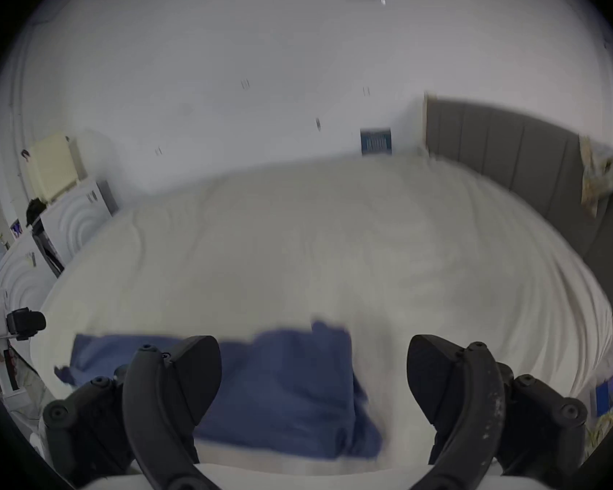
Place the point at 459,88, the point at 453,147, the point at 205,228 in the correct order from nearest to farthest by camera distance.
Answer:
1. the point at 205,228
2. the point at 453,147
3. the point at 459,88

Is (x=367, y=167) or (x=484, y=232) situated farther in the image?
(x=367, y=167)

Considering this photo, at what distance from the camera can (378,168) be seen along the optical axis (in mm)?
752

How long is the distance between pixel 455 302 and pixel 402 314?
0.323 feet

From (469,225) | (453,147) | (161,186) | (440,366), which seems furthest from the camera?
(161,186)

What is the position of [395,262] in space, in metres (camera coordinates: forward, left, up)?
(0.365, -0.168, -0.034)

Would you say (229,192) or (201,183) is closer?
(229,192)

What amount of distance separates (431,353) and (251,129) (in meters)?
1.159

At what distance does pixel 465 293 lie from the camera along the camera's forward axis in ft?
0.917

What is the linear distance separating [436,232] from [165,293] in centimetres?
62.5

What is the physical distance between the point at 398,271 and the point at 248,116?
40.60 inches

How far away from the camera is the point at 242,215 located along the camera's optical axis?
1.973ft

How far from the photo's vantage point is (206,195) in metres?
0.806

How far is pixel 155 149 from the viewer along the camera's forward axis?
3.173 ft

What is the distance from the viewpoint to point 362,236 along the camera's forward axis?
439mm

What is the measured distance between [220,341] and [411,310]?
309mm

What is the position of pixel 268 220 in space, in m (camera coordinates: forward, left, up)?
(0.551, 0.102, 0.066)

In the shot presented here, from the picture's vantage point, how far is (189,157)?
102.5cm

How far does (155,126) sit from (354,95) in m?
1.154

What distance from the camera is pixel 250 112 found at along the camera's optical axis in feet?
2.962

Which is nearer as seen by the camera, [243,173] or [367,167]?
[367,167]

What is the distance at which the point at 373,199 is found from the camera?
55.2 centimetres

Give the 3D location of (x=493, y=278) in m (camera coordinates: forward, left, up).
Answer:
(0.276, -0.350, -0.066)
